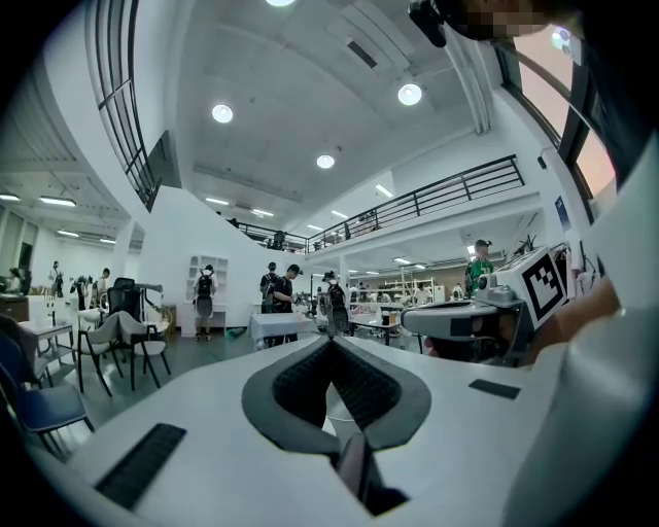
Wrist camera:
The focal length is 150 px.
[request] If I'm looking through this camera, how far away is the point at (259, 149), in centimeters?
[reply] The distance between the lens and the point at (259, 149) is 493.2 cm.
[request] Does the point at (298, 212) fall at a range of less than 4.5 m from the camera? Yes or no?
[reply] no
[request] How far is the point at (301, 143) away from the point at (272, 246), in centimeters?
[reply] The segment joining the point at (301, 143) and the point at (272, 246) has a length of 455.1 cm.
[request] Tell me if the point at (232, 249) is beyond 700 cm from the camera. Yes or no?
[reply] no
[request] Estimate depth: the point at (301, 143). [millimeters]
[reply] From the lens, the point at (301, 143) is about 4815 mm away.
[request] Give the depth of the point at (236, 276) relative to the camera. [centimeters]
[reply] The camera sees the point at (236, 276) at a depth of 411.5 cm.
